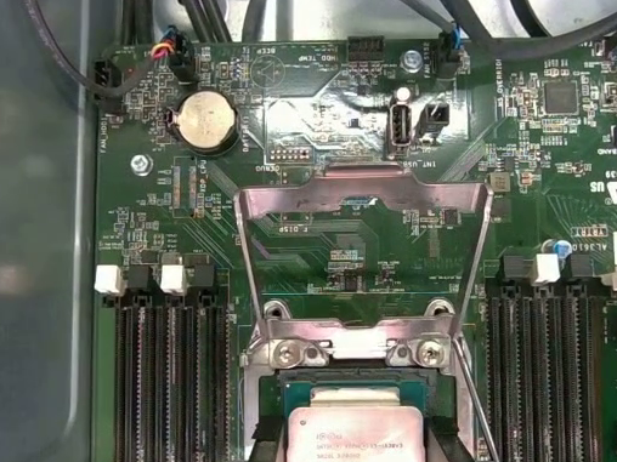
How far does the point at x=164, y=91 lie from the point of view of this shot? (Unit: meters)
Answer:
Looks like 0.173 m.
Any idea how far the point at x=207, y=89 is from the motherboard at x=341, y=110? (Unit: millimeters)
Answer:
Looks like 47 mm.
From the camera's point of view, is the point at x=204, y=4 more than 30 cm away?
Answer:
No
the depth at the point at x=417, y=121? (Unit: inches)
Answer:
I'd say 6.6 in.
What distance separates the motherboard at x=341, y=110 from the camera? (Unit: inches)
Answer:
It's 6.6 in away.
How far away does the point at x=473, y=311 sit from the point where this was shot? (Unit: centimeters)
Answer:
15.9 cm, roughly.
